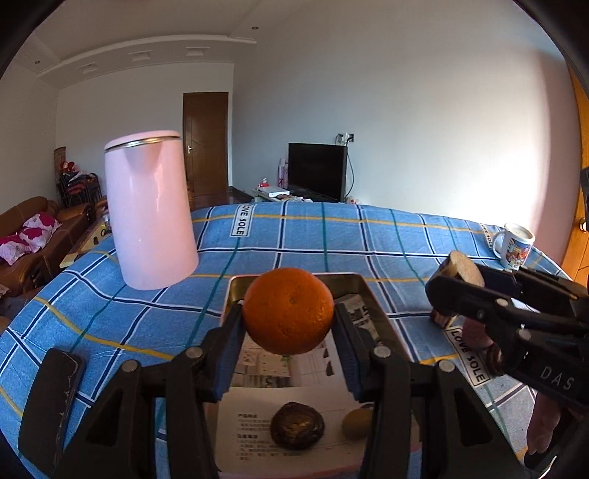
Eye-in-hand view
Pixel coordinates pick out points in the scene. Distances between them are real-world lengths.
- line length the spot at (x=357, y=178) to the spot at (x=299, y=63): 59 in
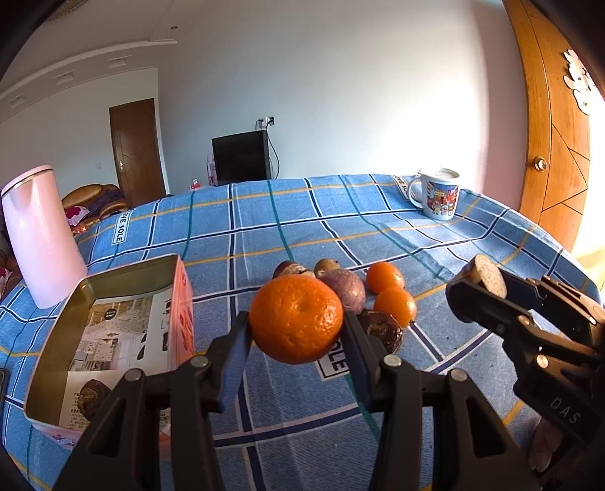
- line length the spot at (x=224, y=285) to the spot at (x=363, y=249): 8 in
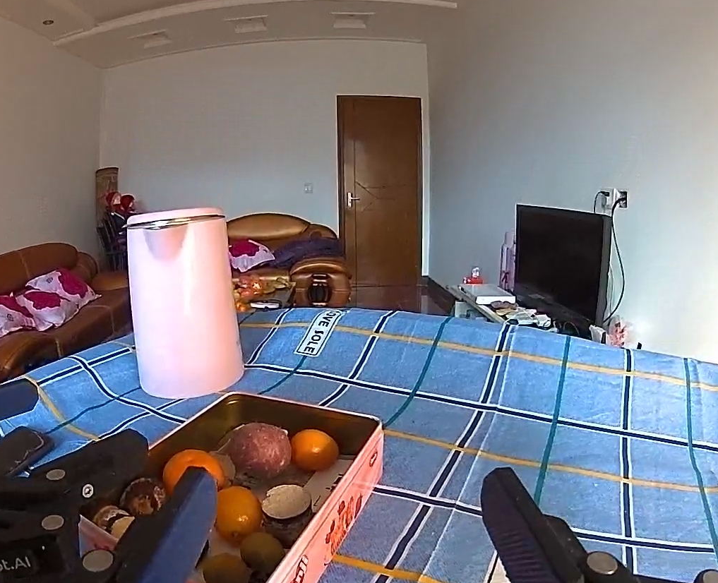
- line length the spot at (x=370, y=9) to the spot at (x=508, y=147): 79 in
